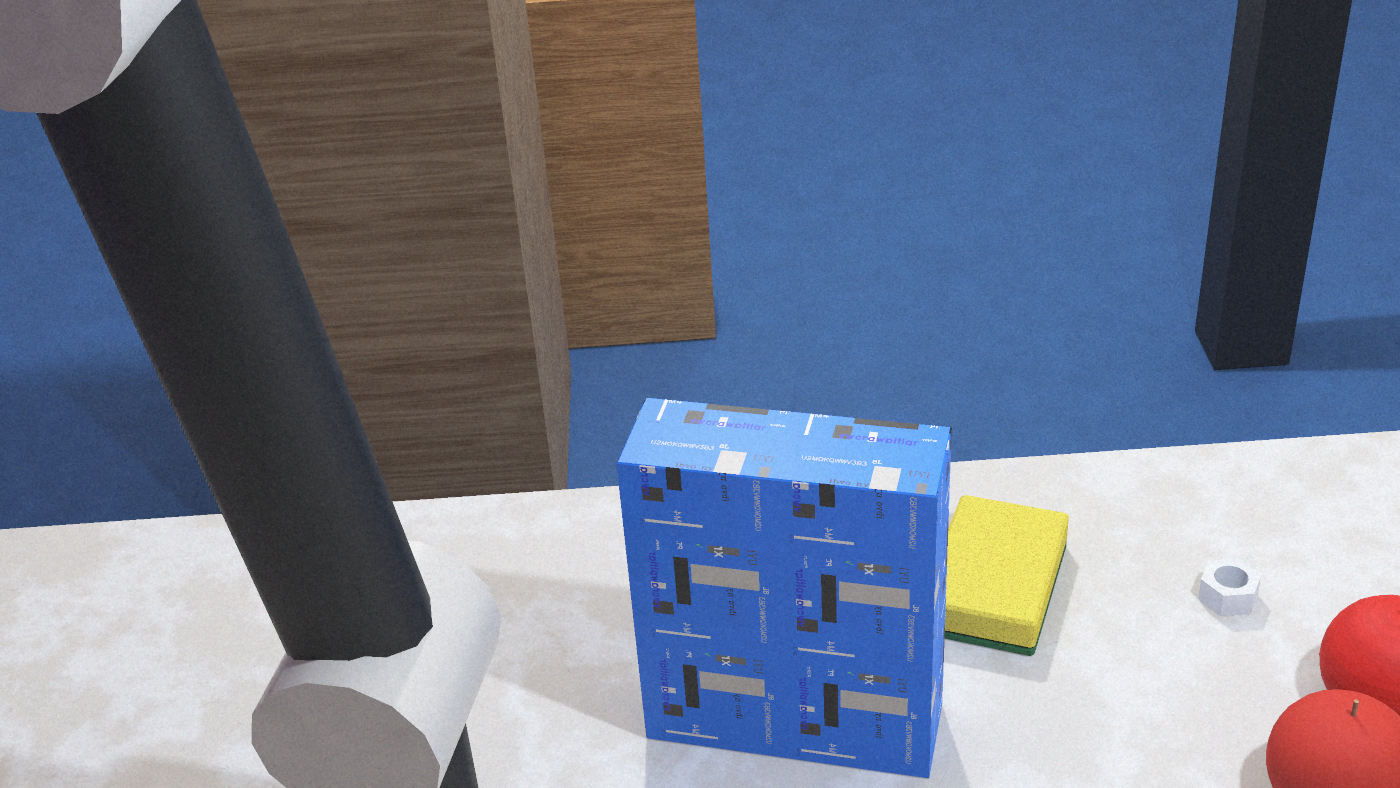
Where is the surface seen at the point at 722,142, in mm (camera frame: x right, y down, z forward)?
(38, -423, 2922)

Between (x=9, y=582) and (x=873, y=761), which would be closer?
(x=873, y=761)

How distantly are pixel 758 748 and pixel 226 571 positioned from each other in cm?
39.0

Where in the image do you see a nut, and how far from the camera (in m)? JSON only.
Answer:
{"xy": [1233, 578], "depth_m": 1.075}

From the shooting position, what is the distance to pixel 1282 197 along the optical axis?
2161 millimetres

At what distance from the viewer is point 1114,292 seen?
2.484 metres

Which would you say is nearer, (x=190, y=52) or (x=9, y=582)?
(x=190, y=52)

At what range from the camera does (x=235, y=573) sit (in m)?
1.144

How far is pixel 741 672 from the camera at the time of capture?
37.54 inches

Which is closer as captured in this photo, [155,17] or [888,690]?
[155,17]

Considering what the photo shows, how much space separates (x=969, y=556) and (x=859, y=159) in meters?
1.839

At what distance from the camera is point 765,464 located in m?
0.877

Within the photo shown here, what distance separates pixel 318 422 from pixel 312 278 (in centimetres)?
115.6

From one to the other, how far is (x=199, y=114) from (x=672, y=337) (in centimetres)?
181.5

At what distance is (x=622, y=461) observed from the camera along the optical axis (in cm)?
88.6

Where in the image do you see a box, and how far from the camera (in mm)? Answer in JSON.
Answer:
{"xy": [788, 581], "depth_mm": 905}

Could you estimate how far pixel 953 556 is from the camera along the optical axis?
1.076 metres

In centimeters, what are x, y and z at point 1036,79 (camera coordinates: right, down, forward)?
(59.0, -55.2, 304.4)

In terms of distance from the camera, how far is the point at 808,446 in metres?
0.887
